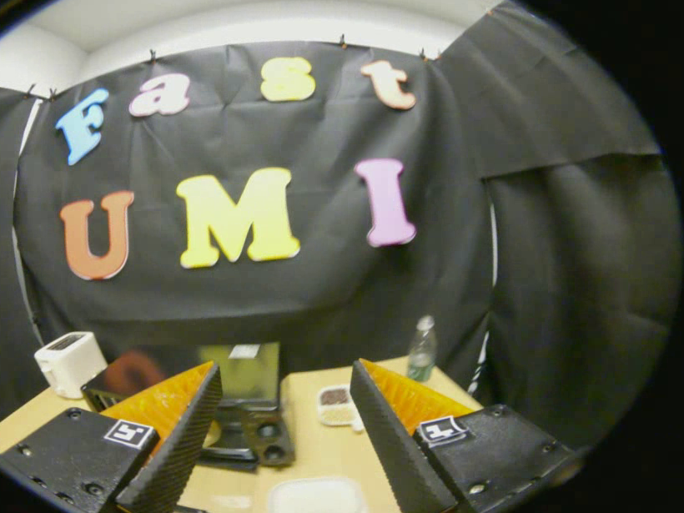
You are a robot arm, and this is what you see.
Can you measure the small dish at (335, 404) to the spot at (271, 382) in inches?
9.7 in.
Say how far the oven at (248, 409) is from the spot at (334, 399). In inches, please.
11.9 in.
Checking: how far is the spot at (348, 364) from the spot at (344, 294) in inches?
10.4 in.
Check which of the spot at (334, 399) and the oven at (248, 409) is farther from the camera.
The spot at (334, 399).
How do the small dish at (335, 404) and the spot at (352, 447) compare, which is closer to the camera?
The spot at (352, 447).
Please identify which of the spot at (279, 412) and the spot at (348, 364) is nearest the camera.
The spot at (279, 412).
